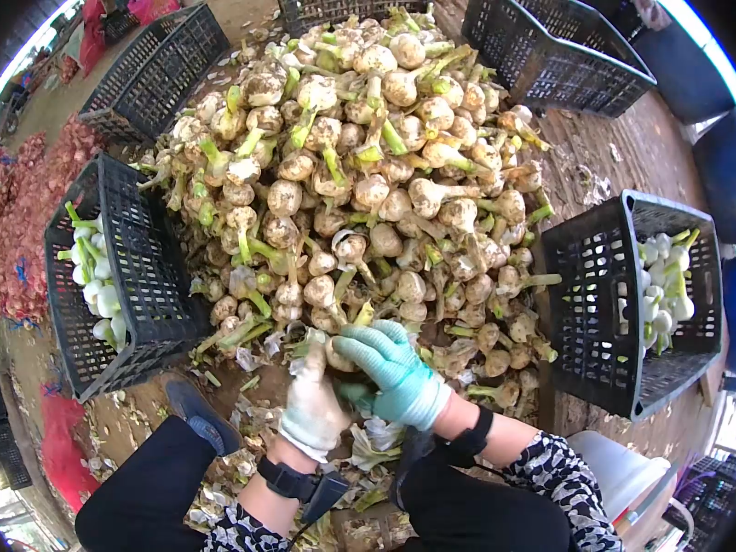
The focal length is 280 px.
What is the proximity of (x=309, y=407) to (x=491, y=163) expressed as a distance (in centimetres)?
41.5

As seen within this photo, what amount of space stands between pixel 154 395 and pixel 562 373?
3.014ft

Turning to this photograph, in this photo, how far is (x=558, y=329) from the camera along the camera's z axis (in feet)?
1.372

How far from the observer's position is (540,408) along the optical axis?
1.524ft

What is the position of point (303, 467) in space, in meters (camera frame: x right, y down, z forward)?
(-0.071, 0.212, 0.256)

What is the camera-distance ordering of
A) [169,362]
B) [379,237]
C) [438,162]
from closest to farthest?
[438,162], [379,237], [169,362]

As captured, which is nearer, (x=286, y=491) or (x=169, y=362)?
(x=286, y=491)

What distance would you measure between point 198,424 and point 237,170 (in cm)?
47.3

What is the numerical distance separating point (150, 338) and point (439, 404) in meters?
0.409

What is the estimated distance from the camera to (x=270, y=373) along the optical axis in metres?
0.508

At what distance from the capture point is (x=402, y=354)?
0.291 meters

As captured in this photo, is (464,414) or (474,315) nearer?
(464,414)

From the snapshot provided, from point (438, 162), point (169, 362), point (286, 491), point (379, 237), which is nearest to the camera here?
point (286, 491)

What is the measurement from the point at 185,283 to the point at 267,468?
1.446 feet

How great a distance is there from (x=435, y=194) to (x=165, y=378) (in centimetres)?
65.7

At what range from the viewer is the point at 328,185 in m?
0.381

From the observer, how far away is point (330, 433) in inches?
11.07

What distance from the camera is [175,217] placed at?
1.743 ft

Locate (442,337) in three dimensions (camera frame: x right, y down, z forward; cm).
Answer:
(14.4, 11.7, 52.2)

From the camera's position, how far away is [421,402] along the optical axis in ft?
0.922

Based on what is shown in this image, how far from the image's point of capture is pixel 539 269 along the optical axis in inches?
18.39

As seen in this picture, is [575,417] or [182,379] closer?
[575,417]

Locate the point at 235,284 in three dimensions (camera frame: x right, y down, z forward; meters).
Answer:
(-0.238, 0.013, 0.469)
